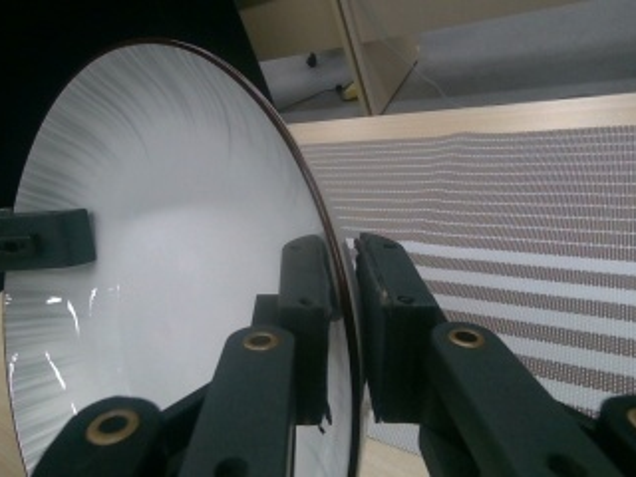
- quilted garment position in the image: not in the image
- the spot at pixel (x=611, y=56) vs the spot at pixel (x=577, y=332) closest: the spot at pixel (x=577, y=332)
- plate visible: yes
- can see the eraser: no
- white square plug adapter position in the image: no white square plug adapter in view
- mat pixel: (x=575, y=229)
